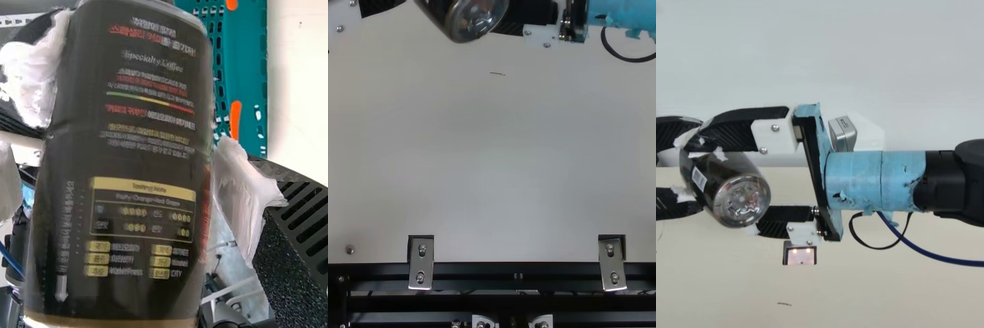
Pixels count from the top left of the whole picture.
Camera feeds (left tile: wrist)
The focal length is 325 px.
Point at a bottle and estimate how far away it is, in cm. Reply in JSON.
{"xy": [121, 165], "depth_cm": 8.7}
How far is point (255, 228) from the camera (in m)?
0.087
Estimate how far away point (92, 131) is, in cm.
8.8
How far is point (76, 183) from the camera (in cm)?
8.6
